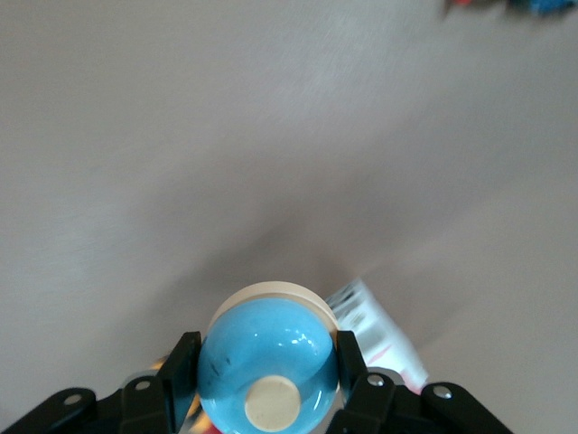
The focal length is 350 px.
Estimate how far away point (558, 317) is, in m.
0.270
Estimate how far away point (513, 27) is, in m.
0.216
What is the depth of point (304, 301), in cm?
14.9
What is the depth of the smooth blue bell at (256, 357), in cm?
13.5
